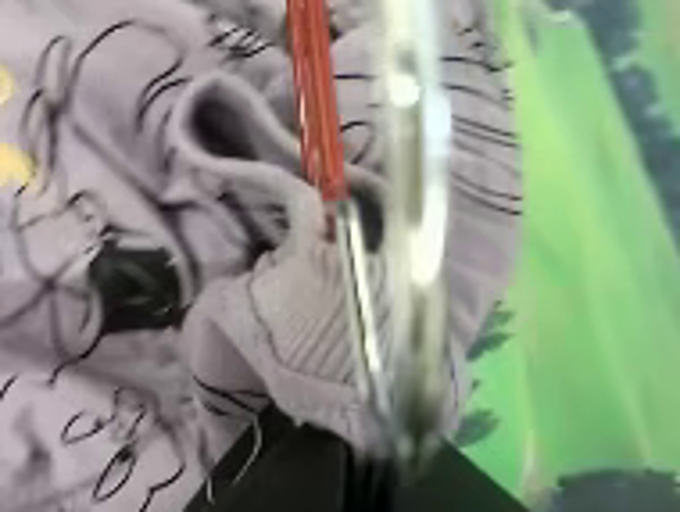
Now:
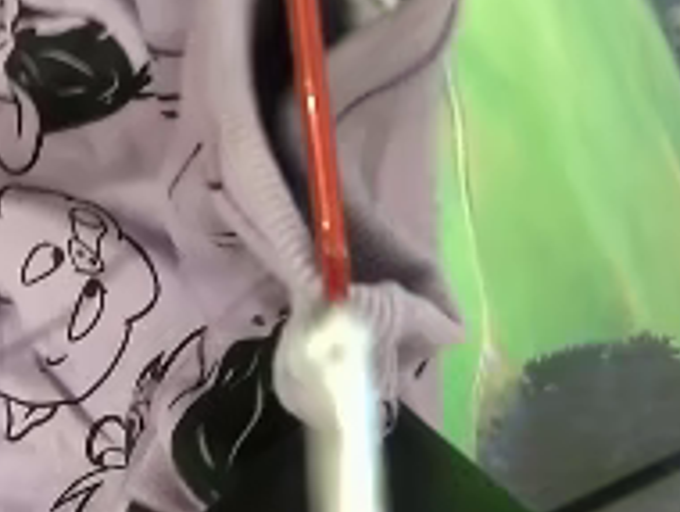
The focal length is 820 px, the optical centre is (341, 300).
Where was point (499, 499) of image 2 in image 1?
on the gripper
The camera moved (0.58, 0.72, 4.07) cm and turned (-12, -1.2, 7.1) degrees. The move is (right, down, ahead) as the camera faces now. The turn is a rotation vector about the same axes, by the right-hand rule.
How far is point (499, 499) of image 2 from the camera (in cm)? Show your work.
In image 1: it moves with the camera, so can't triangulate
Estimated depth: about 11.6 cm
